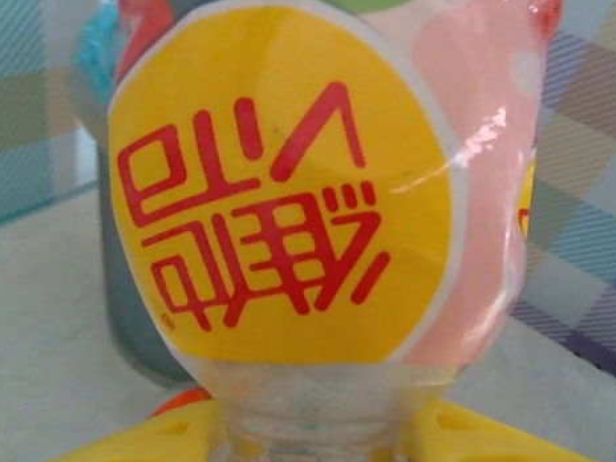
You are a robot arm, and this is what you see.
> How far does the camera sit from point x=12, y=167, in centimeters?
61.1
> Is distance camera to point x=165, y=19 smaller than 3.7 cm? (Y/N)
N
> depth of point x=55, y=352
Give it in centimeters.
49.3
> Point x=33, y=433 closer than point x=60, y=133? (Y/N)
Y
> Quick sanity check: point x=213, y=309 more than 3 cm out from the camera? (Y/N)
Y
> Point x=133, y=437 — depth, in centimeters?
7.2
